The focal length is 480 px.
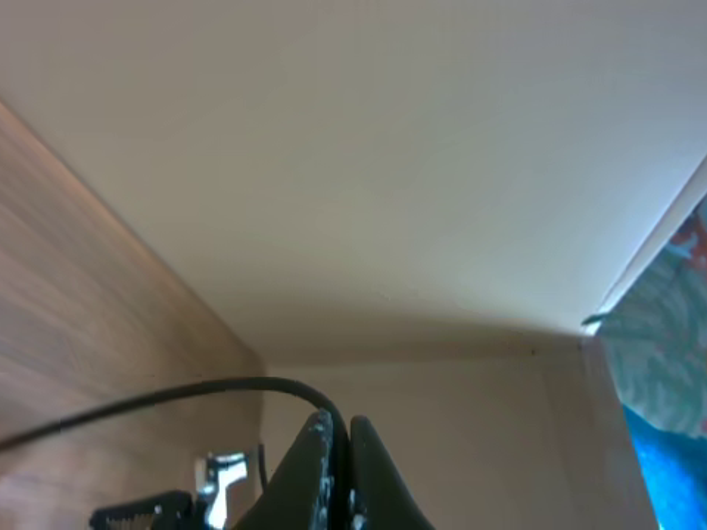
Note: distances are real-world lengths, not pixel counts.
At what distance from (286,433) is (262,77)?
0.826 metres

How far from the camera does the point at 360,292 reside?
0.832 m

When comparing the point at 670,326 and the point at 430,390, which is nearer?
the point at 430,390

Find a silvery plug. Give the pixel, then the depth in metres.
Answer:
(223, 474), 0.492 metres

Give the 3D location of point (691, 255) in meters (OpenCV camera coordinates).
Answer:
(1.802, -0.051, 2.560)

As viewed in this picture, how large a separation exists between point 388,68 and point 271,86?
0.112m

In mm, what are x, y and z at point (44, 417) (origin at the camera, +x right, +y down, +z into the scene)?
(-322, 159, 487)

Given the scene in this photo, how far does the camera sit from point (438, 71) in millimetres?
452

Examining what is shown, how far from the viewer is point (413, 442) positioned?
1010mm

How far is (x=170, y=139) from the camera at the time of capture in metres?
0.519

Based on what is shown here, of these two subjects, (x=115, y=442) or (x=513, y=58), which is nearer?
(x=513, y=58)

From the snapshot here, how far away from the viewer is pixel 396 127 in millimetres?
510

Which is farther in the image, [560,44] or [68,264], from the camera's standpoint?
[68,264]

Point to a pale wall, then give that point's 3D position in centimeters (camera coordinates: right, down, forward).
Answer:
[386,175], at (4.0, -10.7, 57.6)

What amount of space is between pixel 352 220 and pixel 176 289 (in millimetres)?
327

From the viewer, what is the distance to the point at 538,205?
632 mm

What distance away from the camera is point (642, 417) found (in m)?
2.262

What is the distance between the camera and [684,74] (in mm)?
464

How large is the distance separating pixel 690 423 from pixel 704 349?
14.95 inches
